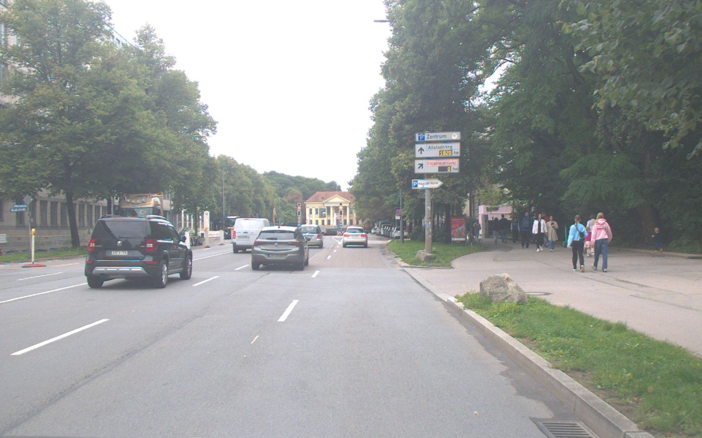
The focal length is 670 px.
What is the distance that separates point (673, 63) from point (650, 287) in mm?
11394

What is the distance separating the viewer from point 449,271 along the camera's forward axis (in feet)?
72.7

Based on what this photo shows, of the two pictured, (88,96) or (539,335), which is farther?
(88,96)

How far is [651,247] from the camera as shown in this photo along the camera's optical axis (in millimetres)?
29943

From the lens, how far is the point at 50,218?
5699 cm

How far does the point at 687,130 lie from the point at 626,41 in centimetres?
82

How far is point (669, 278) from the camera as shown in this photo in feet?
58.0

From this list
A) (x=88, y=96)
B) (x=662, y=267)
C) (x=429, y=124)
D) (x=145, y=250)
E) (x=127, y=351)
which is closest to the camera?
(x=127, y=351)

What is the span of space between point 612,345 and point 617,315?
3.24 m

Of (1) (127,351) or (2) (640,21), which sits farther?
(1) (127,351)

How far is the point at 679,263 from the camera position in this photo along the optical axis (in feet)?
75.2

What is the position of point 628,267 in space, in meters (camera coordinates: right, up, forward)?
(9.38, -1.57, 22.45)

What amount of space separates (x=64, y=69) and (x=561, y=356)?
42.2 metres

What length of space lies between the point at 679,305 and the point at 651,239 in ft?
67.7

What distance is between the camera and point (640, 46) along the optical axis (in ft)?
15.9

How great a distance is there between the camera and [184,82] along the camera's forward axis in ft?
186

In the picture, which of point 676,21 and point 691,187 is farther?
point 691,187

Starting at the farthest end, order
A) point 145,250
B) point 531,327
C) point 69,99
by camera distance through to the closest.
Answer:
point 69,99 > point 145,250 > point 531,327

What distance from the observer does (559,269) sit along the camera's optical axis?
21.6 meters

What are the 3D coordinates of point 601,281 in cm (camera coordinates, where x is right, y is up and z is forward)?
(658, -157, 1741)

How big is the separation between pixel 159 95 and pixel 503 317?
56.3 meters

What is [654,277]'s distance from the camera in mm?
17938

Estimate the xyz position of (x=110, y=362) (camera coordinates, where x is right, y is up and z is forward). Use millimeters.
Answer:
(-2694, -1542, 7551)
